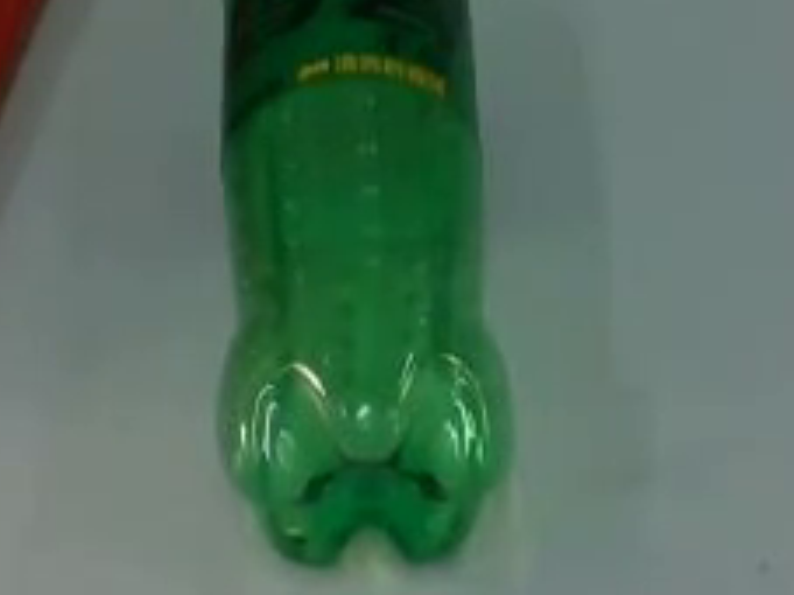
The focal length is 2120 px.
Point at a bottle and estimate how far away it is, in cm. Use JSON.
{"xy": [365, 400], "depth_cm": 43.8}
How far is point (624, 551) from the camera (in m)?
0.46
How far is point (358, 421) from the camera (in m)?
0.44
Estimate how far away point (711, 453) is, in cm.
48.1
